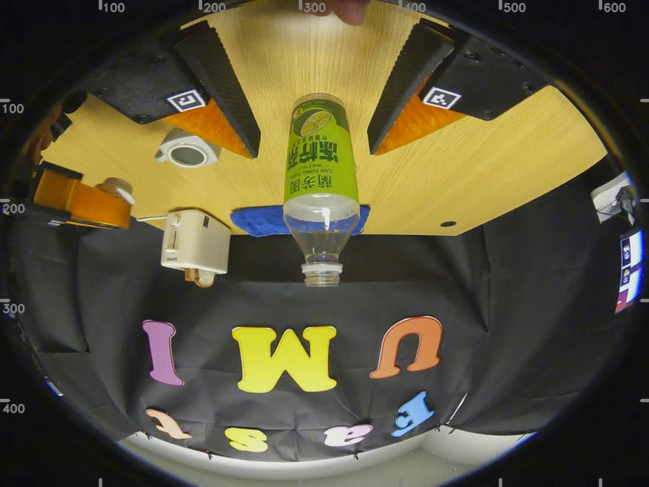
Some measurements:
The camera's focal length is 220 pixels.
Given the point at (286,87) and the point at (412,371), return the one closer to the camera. The point at (286,87).
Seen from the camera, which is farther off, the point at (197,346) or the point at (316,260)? The point at (197,346).
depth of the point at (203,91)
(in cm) 5.9 centimetres.
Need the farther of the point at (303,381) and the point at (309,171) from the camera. The point at (303,381).
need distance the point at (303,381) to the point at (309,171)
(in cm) 73.6 centimetres.
